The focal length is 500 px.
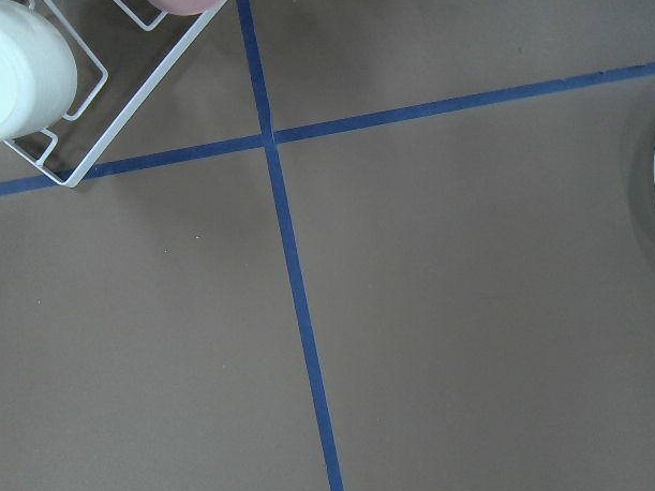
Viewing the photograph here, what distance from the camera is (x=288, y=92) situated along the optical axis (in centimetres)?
38.2

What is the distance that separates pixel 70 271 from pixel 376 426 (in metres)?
0.261

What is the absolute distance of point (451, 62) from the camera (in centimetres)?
38.6

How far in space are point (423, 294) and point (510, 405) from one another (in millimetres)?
110

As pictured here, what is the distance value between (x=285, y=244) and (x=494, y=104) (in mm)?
195

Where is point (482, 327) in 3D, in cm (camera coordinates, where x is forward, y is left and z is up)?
(38.6, -12.0, -6.4)

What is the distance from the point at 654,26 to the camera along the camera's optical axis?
393mm

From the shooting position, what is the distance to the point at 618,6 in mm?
392

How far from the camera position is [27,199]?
0.374 m

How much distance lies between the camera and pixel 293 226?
1.251ft

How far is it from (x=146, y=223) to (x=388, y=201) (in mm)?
185

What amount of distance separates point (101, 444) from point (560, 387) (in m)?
0.355

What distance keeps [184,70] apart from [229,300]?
0.585ft

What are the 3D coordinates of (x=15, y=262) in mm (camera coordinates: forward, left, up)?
(373, 235, -13)

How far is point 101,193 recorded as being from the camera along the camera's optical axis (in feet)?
1.235

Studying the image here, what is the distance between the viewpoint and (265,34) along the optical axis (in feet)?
1.251

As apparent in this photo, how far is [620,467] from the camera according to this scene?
1.275 ft

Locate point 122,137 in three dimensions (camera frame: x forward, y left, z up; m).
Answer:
(0.377, 0.155, 0.081)
